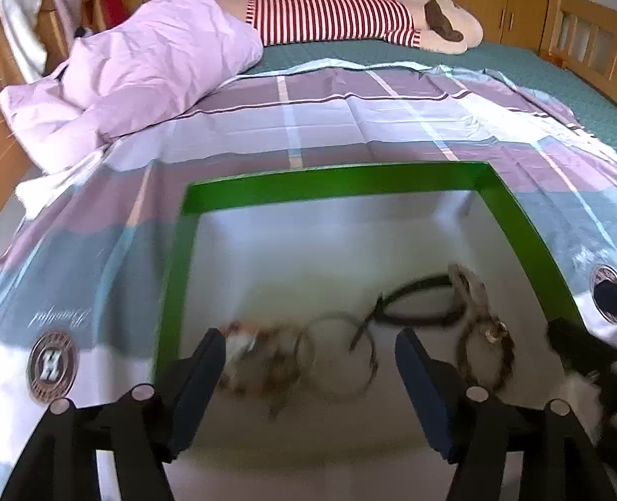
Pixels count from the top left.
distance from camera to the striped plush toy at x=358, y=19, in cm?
73.4 cm
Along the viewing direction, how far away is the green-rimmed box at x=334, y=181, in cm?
25.3 cm
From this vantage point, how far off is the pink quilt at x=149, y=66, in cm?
42.1 cm
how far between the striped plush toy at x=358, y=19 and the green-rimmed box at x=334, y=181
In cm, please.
81.7 cm
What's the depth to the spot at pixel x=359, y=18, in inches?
28.8 in
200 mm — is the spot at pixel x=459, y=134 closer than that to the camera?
nope
